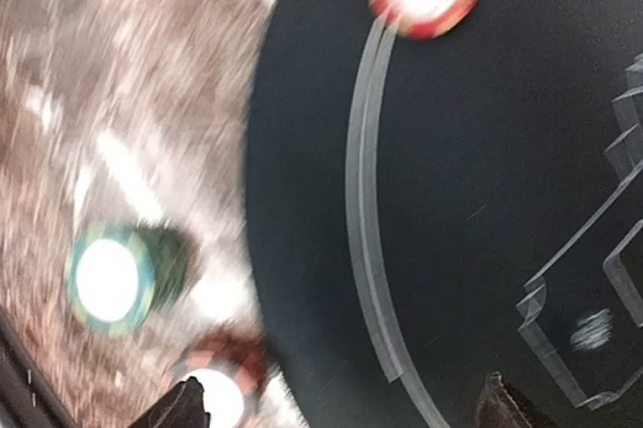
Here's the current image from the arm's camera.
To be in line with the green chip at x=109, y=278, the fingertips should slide 3.3 in to the left.
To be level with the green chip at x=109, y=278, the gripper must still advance 1.8 in.
